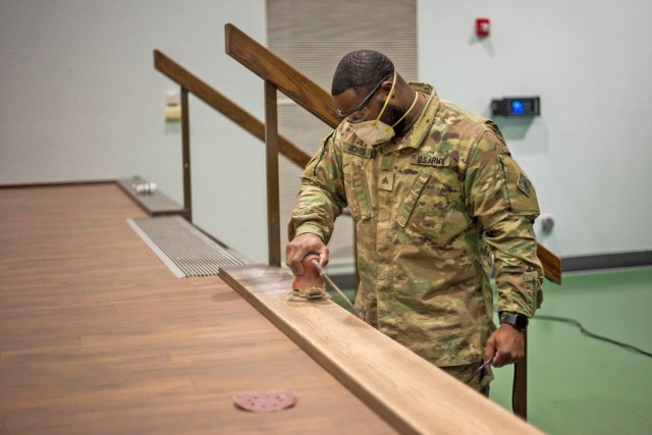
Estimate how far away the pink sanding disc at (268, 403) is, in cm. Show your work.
Endpoints: (234, 403), (296, 400)
Actual span ≈ 11.9 cm
Span in pixels = √((296 - 234)² + (403 - 400)²) = 62 px
Focal length ≈ 850 px
Distance from the camera = focal length × actual span / span in pixels = 850 × 11.9 / 62 = 163.1 cm
